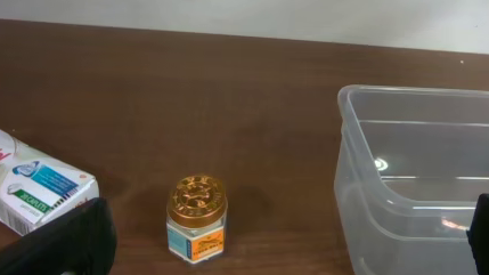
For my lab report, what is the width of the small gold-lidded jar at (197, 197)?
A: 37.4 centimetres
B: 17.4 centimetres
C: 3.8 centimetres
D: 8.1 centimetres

C

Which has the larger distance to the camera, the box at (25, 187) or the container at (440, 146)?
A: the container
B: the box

A

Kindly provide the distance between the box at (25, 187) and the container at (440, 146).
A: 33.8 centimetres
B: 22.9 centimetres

A

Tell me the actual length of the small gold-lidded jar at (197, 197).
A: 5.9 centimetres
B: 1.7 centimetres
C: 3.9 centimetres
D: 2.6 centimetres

A

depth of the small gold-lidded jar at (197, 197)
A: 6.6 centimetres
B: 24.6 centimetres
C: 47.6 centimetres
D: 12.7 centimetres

B

